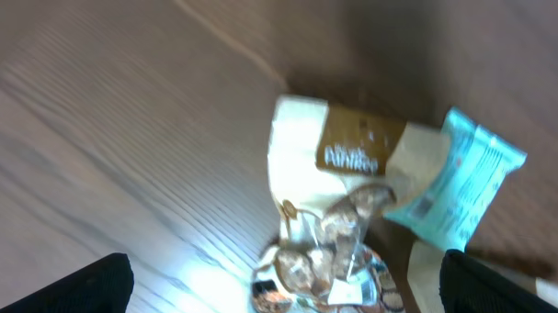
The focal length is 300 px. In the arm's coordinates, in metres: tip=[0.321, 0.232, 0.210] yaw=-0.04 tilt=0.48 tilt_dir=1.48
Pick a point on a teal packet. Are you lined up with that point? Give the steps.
Teal packet: pixel (442, 215)
Going straight down, the gripper lands at: (265, 202)
Gap right in the image ≈ 0.175 m
Gap up in the image ≈ -0.008 m
Image right, in the arm's axes = (cos(yaw), sin(yaw)) = (cos(-0.04), sin(-0.04)) = (0.999, -0.040)
Image up, in the arm's axes = (-sin(yaw), cos(yaw)) = (0.040, 0.999)
Move = gap right * image right + gap up * image up = 0.175 * (0.999, -0.040) + (-0.008) * (0.040, 0.999) = (0.175, -0.015) m
Goal = tip + move = (0.321, 0.232) + (0.175, -0.015) = (0.496, 0.217) m
Length of the move = sqrt(0.175^2 + (-0.015)^2) = 0.176 m
Lined up (within 0.02 m)? 0.176 >= 0.02, so no
